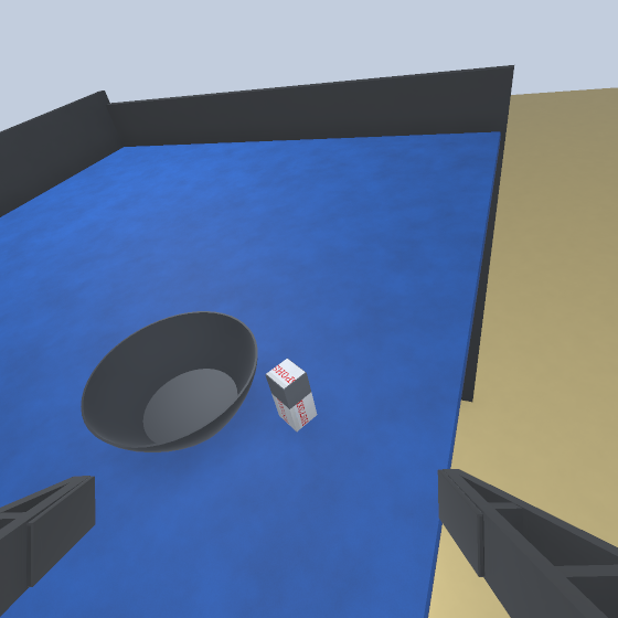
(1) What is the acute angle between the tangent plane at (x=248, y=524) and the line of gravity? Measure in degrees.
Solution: 90°.
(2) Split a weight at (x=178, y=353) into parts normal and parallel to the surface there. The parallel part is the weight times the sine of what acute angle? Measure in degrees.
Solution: 55°.
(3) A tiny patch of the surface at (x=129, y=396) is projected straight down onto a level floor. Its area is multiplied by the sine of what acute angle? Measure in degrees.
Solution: 36°.
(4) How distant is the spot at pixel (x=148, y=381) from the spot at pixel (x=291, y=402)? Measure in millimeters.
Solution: 187 millimeters.
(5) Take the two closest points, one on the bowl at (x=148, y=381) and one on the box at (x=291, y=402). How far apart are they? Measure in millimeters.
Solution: 12 millimeters.
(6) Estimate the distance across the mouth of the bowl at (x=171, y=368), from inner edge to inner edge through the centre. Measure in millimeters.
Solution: 171 millimeters.
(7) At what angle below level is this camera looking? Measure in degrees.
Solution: 39°.
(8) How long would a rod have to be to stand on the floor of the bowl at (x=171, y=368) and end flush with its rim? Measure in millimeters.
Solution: 57 millimeters.
